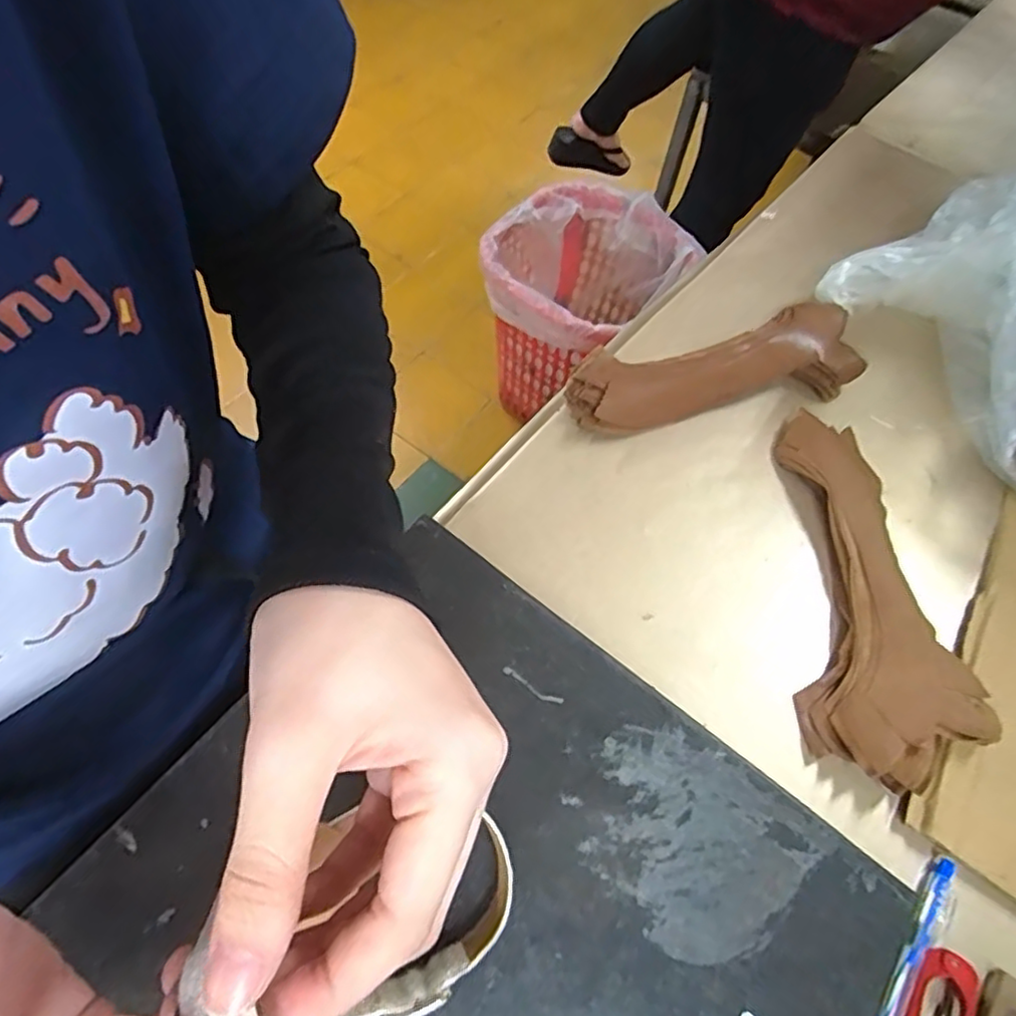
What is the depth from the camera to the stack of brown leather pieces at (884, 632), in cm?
38.3
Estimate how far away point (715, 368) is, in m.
0.439
